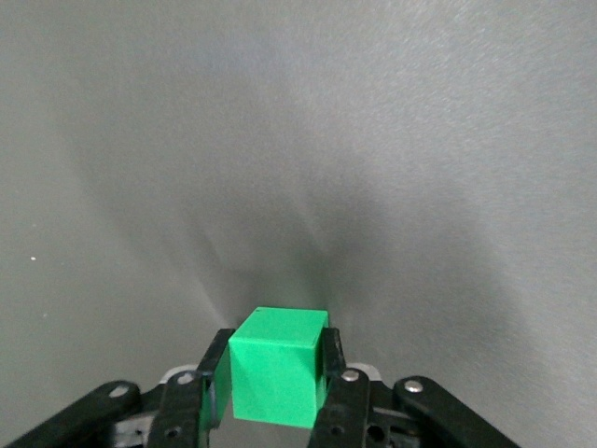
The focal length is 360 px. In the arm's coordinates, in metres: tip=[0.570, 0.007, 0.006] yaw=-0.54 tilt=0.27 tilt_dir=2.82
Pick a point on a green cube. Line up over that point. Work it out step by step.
Green cube: pixel (278, 367)
Going straight down, the gripper lands at: (278, 364)
Gap right in the image ≈ 0.009 m
Gap up in the image ≈ 0.014 m
Image right, in the arm's axes = (cos(yaw), sin(yaw)) = (cos(-0.54), sin(-0.54)) = (0.858, -0.514)
Image up, in the arm's axes = (-sin(yaw), cos(yaw)) = (0.514, 0.858)
Move = gap right · image right + gap up · image up = 0.009 · (0.858, -0.514) + 0.014 · (0.514, 0.858) = (0.015, 0.007) m
Goal = tip + move = (0.570, 0.007) + (0.015, 0.007) = (0.585, 0.014) m
Distance to move = √(0.015² + 0.007²) = 0.017 m
Already lined up (within 0.02 m)? 0.017 < 0.02, so yes
